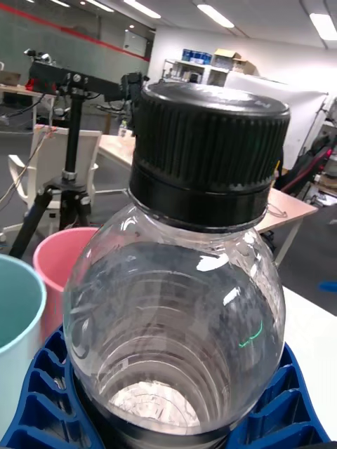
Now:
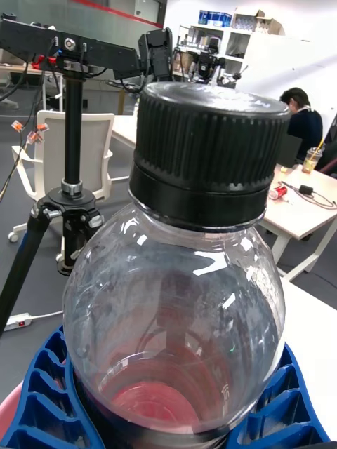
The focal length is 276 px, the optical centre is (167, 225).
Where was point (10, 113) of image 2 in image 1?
[1, 129]
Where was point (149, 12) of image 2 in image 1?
[137, 46]
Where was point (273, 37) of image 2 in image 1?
[248, 77]
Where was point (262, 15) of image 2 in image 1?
[239, 57]
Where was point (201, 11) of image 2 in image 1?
[185, 50]
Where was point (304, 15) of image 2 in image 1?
[274, 60]
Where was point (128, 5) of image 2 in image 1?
[118, 40]
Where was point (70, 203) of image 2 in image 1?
[68, 186]
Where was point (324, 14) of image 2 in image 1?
[290, 61]
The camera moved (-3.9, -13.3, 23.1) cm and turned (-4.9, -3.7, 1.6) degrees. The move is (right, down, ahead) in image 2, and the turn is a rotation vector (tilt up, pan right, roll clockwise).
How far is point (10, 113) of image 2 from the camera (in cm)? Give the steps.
Same point in image 1: (1, 129)
Lens distortion: small
With the camera's turn undone = (1, 129) rotated by (4.9, 3.7, -1.6) degrees = (17, 110)
Parallax in x = 17 - 10 = 7 px, too small to triangulate
Depth by eye: about 421.0 cm
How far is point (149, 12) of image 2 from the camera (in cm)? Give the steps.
Same point in image 1: (137, 46)
Lens distortion: too large to triangulate
Depth by eye: about 628.2 cm
